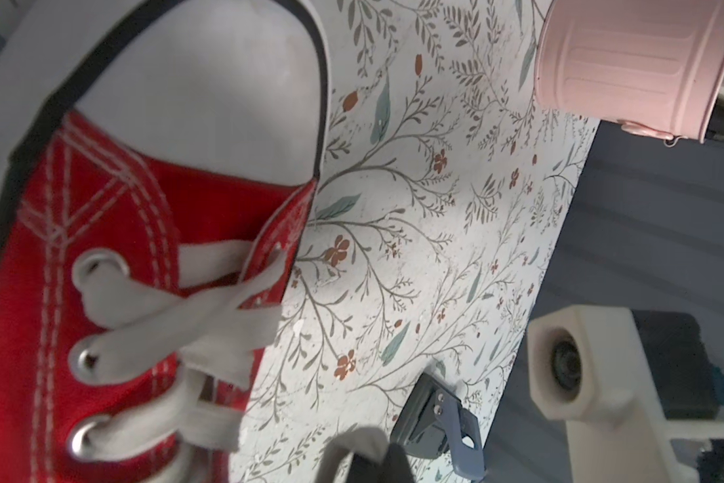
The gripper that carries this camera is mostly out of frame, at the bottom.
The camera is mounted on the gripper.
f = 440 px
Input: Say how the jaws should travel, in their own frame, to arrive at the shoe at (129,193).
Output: 4.9 centimeters left, then 5.3 centimeters up, then 1.8 centimeters forward
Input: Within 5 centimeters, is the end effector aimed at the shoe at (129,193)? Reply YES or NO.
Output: NO
